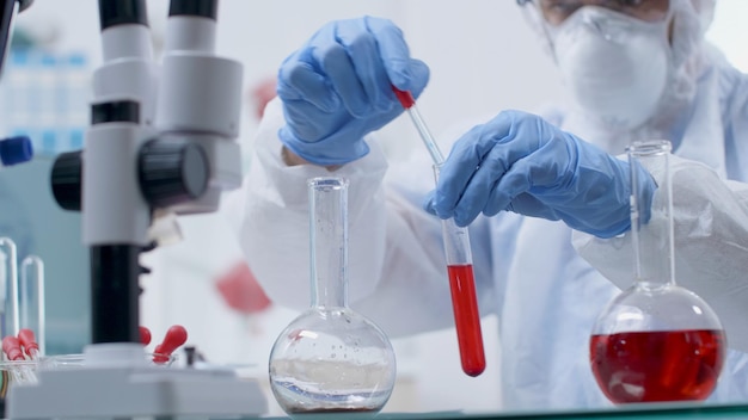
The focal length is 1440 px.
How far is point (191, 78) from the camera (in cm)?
91.3
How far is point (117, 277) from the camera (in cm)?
90.8
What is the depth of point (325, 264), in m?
1.17
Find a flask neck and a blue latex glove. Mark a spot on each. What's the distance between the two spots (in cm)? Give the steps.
Flask neck: pixel (657, 212), depth ≈ 109.0 cm
Blue latex glove: pixel (535, 178), depth ≈ 123.9 cm
Difference across the image ≈ 8.1 cm
Depth difference = 123.9 - 109.0 = 14.9 cm
Total distance = √(difference across the image² + depth difference²) = √(8.1² + 14.9²) = 17.0 cm
